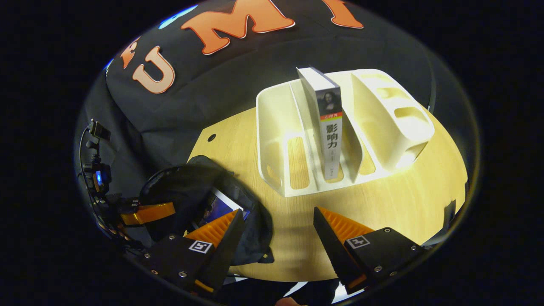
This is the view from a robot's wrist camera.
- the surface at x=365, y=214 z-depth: 7.7 inches
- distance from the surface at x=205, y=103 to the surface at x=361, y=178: 27.5 inches
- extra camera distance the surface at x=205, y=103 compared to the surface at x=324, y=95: 17.4 inches
